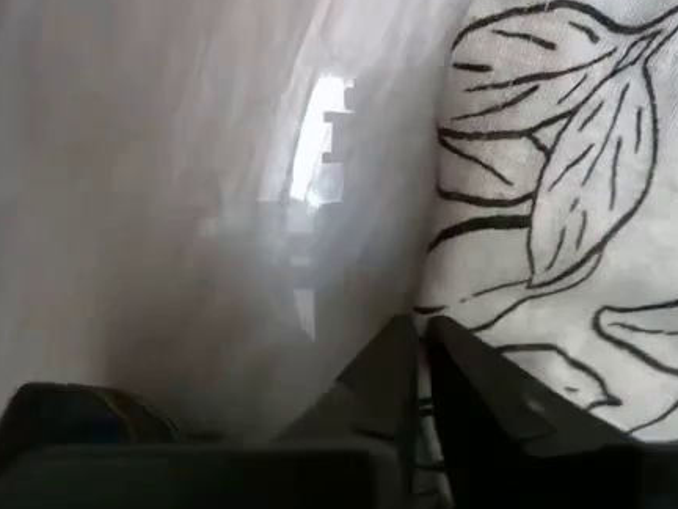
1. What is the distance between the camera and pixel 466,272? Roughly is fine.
4 inches
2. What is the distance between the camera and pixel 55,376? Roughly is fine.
5 inches
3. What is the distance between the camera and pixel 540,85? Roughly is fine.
4 inches
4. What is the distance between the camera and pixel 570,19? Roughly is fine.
4 inches
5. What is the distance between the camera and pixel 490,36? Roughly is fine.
4 inches
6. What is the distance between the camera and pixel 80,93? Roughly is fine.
4 inches
